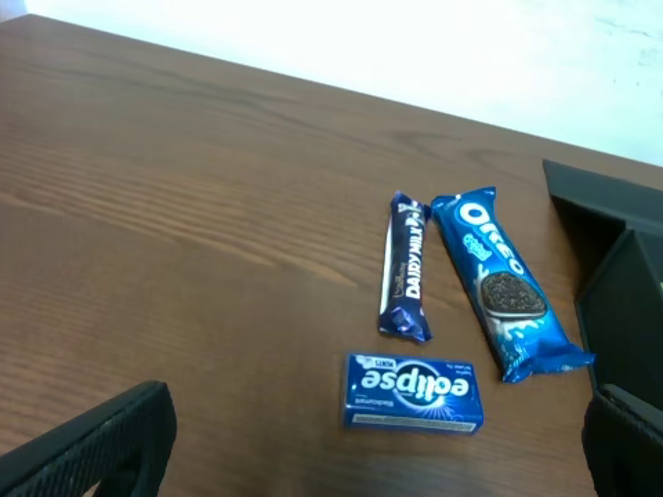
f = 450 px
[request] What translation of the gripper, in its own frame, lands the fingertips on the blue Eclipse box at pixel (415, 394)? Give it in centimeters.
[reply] right: 2.2 / down: 10.7 / forward: 11.5
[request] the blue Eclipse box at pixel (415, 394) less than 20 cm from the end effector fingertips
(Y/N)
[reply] Y
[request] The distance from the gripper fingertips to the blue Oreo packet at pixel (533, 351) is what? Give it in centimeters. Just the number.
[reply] 20.1
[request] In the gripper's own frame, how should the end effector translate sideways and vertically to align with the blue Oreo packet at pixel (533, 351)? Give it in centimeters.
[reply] right: 9.6 / down: 10.2
